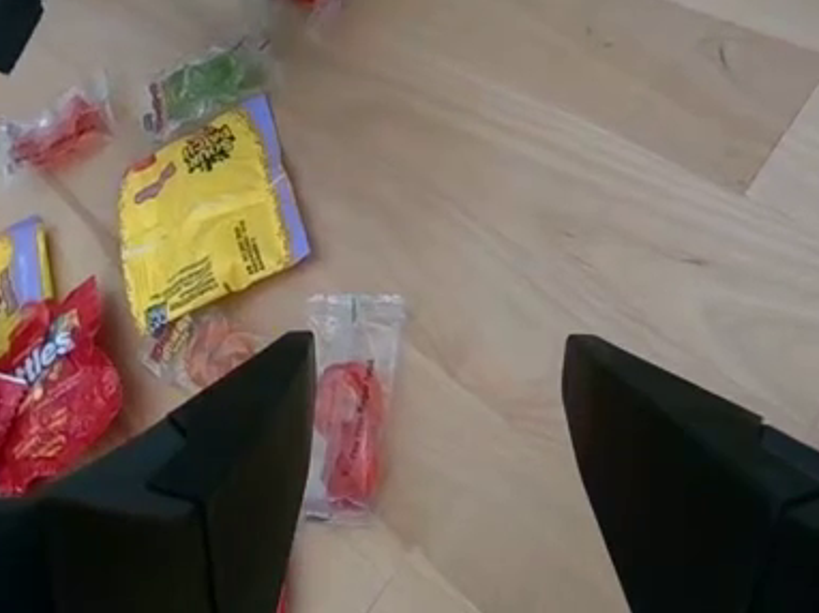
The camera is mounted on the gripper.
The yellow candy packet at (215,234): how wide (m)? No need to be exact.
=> About 0.08 metres across.
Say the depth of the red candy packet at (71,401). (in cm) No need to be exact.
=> I'd estimate 27 centimetres.
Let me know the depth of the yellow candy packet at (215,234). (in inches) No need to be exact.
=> Maybe 10 inches.
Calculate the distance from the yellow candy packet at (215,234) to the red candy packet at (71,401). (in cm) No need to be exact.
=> My estimate is 9 centimetres.
